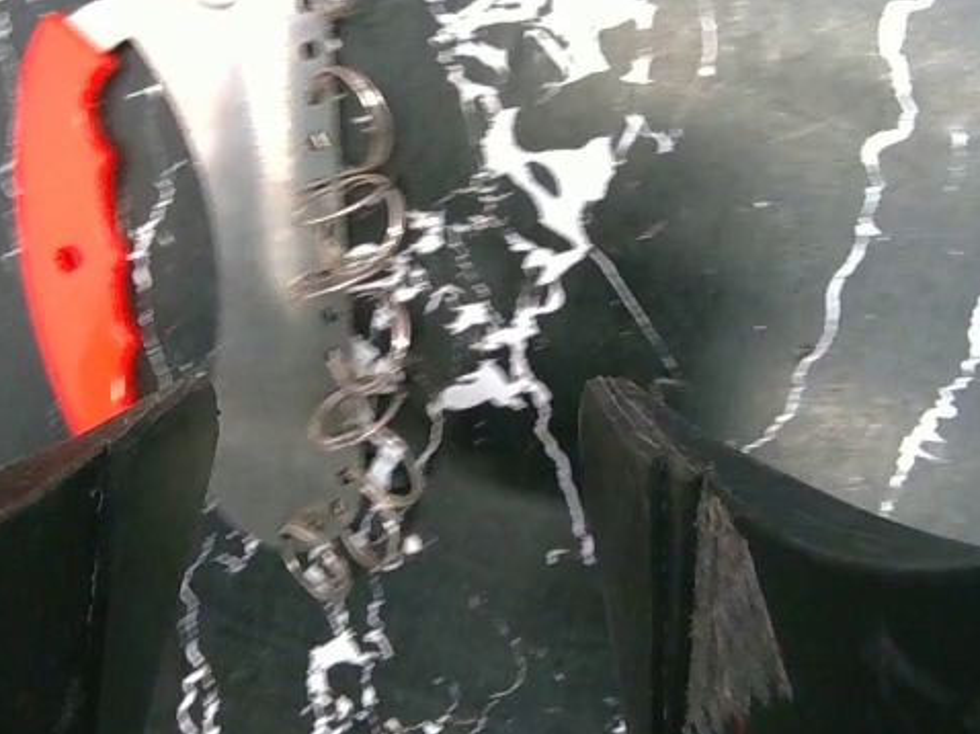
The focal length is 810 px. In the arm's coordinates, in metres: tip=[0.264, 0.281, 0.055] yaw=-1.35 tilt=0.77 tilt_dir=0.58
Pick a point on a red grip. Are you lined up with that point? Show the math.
Red grip: at (72, 247)
Going straight down, the gripper lands at: (455, 347)
Error right in the image ≈ -0.099 m
Error up in the image ≈ 0.021 m
Image right, in the arm's axes = (cos(yaw), sin(yaw)) = (cos(-1.35), sin(-1.35)) = (0.219, -0.976)
Image up, in the arm's axes = (-sin(yaw), cos(yaw)) = (0.976, 0.219)
Move = error right × image right + error up × image up = -0.099 × (0.219, -0.976) + 0.021 × (0.976, 0.219) = (-0.001, 0.101) m
New position = tip + move = (0.264, 0.281) + (-0.001, 0.101) = (0.263, 0.382) m
Length of the move = √((-0.001)² + 0.101²) = 0.101 m
Lined up (within 0.02 m)? 0.101 ≥ 0.02, so no
